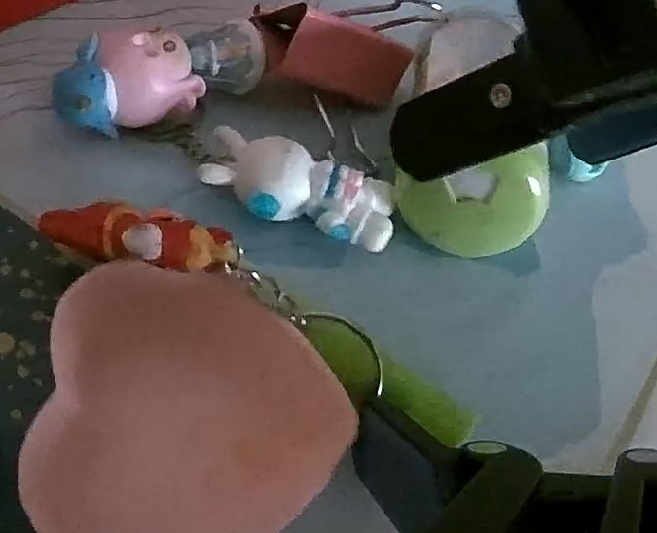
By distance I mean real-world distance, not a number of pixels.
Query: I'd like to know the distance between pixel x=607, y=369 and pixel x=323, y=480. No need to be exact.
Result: ~5 in
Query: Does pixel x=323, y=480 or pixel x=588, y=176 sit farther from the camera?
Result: pixel x=588, y=176
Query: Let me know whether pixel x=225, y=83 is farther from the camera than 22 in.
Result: no
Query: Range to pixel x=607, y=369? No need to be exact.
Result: ~8 in
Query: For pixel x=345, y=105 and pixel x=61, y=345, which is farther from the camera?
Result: pixel x=345, y=105
